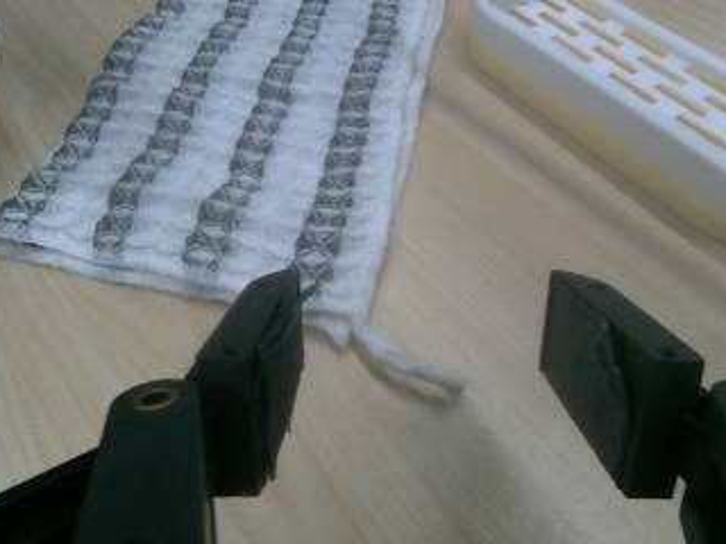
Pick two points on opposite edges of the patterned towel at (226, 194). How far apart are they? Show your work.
Actual size ≈ 14.0 cm
Edge pixels: (12, 194), (398, 194)
Size in the image = 398 - 12 = 386 px
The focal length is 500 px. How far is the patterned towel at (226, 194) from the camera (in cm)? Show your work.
Depth = focal length · actual size / size in the image = 500 · 14.0 / 386 = 18.1 cm
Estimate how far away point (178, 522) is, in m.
0.047
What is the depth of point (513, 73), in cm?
20.1
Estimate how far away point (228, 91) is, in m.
0.210
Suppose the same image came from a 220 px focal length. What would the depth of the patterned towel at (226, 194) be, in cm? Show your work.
Depth = focal length · actual size / size in the image = 220 · 14.0 / 386 = 8.0 cm
